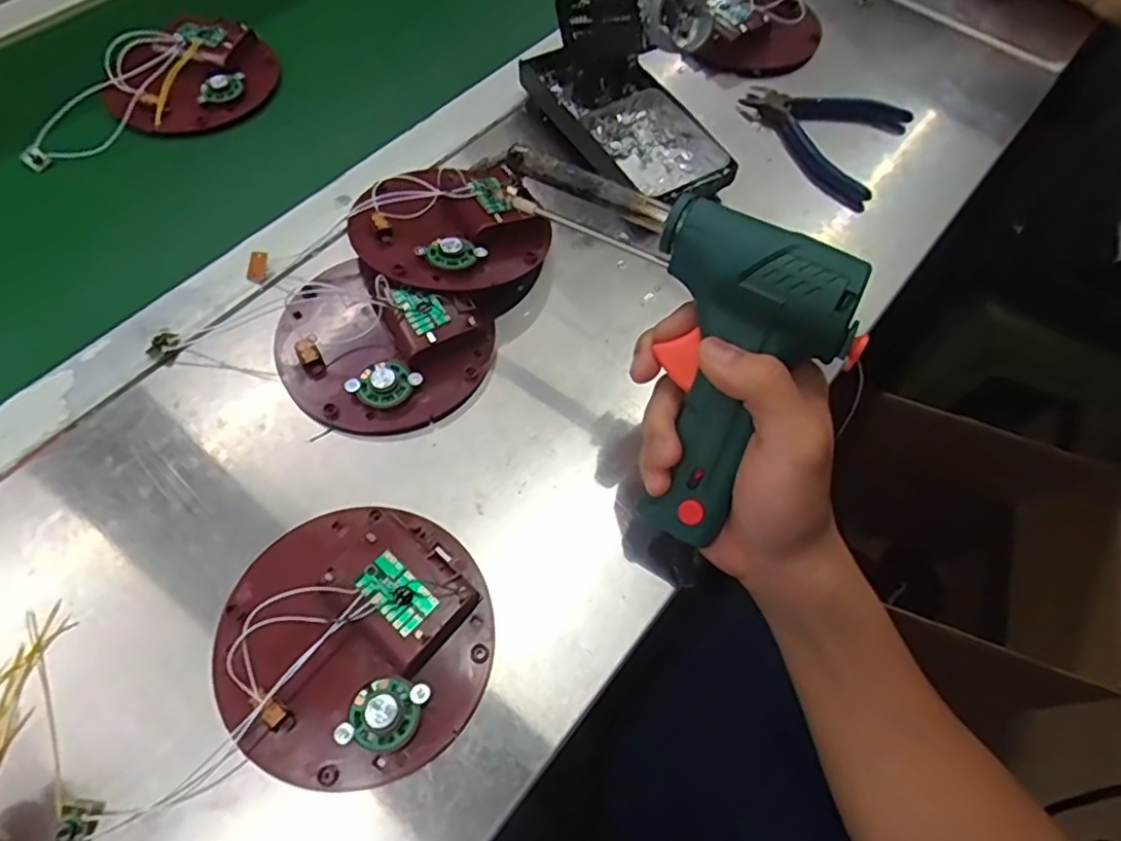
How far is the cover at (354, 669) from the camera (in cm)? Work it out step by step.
Edges: (357, 506), (356, 791)
Actual size ≈ 12.6 cm
Size in the image = √((357 − 356)² + (791 − 506)²) = 285 px
Focal length ≈ 660 px
Depth = focal length × actual size / size in the image = 660 × 12.6 / 285 = 29.2 cm
